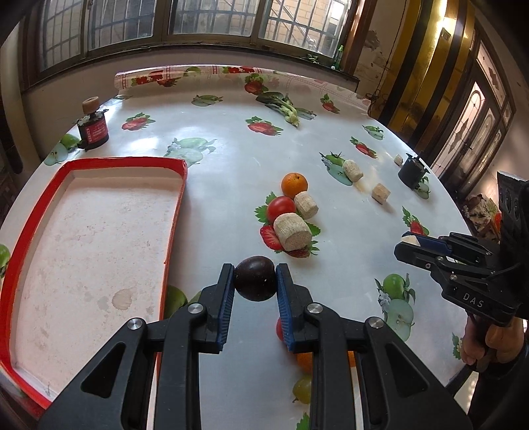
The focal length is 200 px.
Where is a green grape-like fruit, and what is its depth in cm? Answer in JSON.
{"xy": [302, 388], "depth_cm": 11.2}
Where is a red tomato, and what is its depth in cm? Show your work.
Position in the image: (281, 205)
Edge pixels: (266, 214), (293, 201)
Size in pixels = √((293 - 266)² + (214 - 201)²) = 30 px
Physical size ≈ 3.3 cm
Distance from the camera = focal length × physical size / size in pixels = 200 × 3.3 / 30 = 22.0 cm
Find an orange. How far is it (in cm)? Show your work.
Position in the image: (294, 182)
Edge pixels: (282, 190), (304, 177)
Size in pixels = √((304 - 282)² + (190 - 177)²) = 26 px
Physical size ≈ 3.4 cm
Distance from the camera = focal length × physical size / size in pixels = 200 × 3.4 / 26 = 26.2 cm
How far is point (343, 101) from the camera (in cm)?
60.1
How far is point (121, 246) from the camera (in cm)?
17.7
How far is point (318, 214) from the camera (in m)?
0.26
